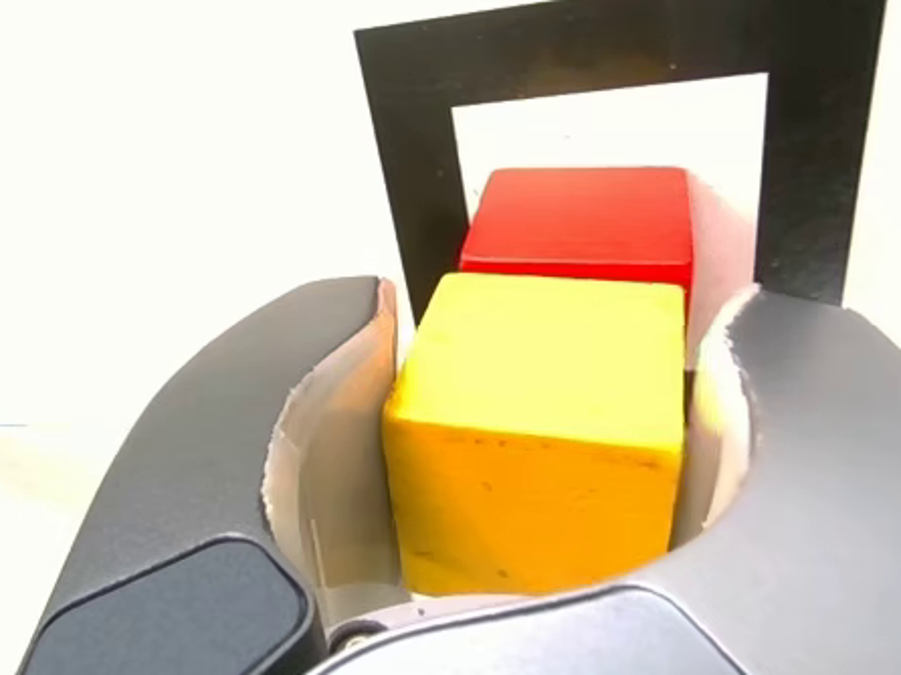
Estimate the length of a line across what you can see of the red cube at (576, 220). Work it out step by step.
Real size: about 4.1 cm
Edge pixels: (478, 208), (692, 234)
Size in the image = sqrt((692 - 478)^2 + (234 - 208)^2) = 216 px
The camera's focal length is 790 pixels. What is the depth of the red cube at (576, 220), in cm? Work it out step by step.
Distance = focal length * real size / size in the image = 790 * 4.1 / 216 = 15.0 cm
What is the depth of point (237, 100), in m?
0.178
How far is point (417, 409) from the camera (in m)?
0.105
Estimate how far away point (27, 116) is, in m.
0.195
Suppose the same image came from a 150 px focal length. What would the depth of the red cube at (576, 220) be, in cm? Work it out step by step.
Distance = focal length * real size / size in the image = 150 * 4.1 / 216 = 2.8 cm
